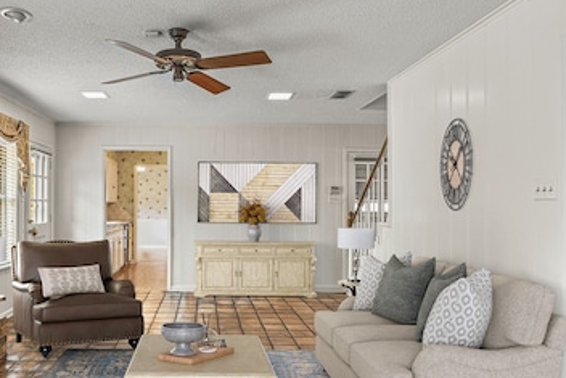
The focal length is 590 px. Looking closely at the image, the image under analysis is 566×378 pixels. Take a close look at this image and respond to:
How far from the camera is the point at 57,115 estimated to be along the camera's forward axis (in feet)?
24.1

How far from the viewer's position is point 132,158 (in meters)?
12.5

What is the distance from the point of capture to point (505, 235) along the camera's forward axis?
12.1 feet

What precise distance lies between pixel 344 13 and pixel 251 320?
12.0 feet

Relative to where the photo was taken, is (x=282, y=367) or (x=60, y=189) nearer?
(x=282, y=367)

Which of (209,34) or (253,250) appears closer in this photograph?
(209,34)

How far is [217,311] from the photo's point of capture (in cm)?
680

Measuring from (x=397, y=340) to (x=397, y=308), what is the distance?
47cm

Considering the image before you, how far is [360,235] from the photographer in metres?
5.60

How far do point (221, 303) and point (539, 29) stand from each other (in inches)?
199

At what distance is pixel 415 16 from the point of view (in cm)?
386

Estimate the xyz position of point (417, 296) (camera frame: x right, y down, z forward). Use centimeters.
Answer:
(85, 70, 399)

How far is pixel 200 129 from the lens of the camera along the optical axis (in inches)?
331

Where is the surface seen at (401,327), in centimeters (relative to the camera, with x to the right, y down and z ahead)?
(73, 88, 387)

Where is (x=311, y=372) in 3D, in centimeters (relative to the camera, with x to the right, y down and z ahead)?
(20, 135, 439)

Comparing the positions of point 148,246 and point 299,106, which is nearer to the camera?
point 299,106

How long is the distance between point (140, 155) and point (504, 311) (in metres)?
10.2

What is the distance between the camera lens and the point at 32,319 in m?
4.56

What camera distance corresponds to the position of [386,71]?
17.7 ft

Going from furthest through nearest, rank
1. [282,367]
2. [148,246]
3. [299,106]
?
[148,246] → [299,106] → [282,367]

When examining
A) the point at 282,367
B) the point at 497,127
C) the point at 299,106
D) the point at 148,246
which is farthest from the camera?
the point at 148,246

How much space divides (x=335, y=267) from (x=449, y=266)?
4.45 metres

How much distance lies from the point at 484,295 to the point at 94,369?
9.11 feet
